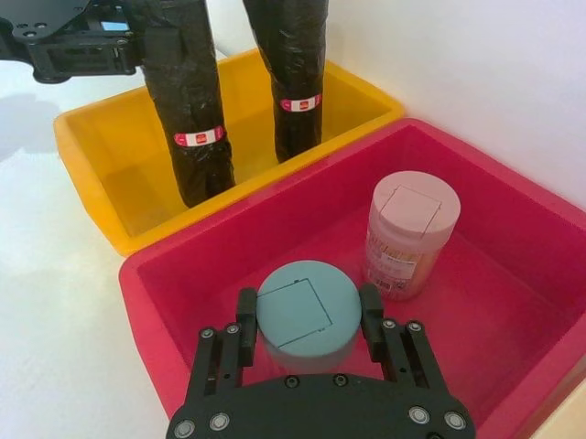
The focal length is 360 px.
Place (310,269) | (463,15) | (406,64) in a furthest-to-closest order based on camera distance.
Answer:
(406,64) > (463,15) > (310,269)

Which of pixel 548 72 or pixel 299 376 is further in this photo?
pixel 548 72

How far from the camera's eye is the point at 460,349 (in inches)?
8.95

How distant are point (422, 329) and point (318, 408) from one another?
66 mm

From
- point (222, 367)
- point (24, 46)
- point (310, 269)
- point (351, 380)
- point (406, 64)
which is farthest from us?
point (406, 64)

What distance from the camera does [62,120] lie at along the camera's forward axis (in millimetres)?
283

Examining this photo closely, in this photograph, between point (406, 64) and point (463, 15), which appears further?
point (406, 64)

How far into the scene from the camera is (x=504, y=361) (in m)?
0.220

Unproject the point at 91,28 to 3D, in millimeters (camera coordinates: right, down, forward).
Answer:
(-118, -111, 207)

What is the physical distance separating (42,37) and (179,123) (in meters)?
0.083

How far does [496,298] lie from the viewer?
24.7cm

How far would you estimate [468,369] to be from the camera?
219 mm

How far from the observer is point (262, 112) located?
1.316ft

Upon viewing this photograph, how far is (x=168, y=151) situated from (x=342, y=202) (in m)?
0.189

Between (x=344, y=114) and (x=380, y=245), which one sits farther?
(x=344, y=114)

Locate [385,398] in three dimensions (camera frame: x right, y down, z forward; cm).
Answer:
(2.5, 4.8, 9.6)

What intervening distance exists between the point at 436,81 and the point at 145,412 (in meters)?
0.298

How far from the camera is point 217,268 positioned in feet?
0.791

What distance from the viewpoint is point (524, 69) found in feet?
0.703

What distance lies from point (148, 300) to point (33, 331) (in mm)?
135

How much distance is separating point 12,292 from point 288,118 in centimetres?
25.4

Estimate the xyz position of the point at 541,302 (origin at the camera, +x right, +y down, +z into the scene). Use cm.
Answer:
(16.8, 5.6, 24.3)

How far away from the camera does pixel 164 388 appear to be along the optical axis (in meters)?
0.155
